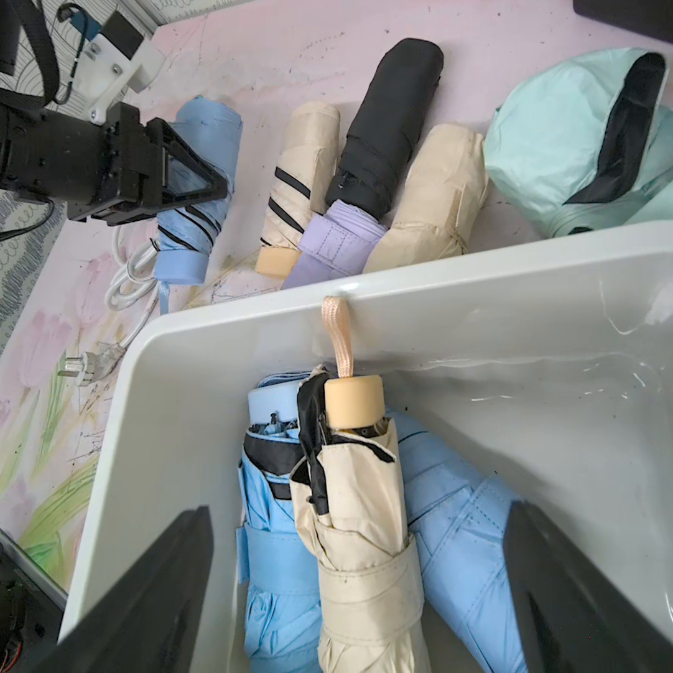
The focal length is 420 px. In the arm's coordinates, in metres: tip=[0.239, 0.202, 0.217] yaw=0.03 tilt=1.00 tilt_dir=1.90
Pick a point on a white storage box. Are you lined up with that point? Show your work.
White storage box: pixel (538, 249)
Where the gripper would land if lowered vertically: (479, 524)
Offset right in the image ≈ 0.052 m
Offset up in the image ≈ 0.088 m
Image right, in the arm's axes = (cos(yaw), sin(yaw)) = (cos(0.03), sin(0.03)) = (1.000, 0.030)
Image up, in the arm's axes = (-sin(yaw), cos(yaw)) = (-0.030, 1.000)
Move = offset right × image right + offset up × image up = 0.052 × (1.000, 0.030) + 0.088 × (-0.030, 1.000) = (0.049, 0.090) m
Target = tip + move = (0.239, 0.202) + (0.049, 0.090) = (0.288, 0.292) m
Length of the move = √(0.049² + 0.090²) = 0.102 m
Lined up (within 0.02 m)? 0.102 ≥ 0.02, so no
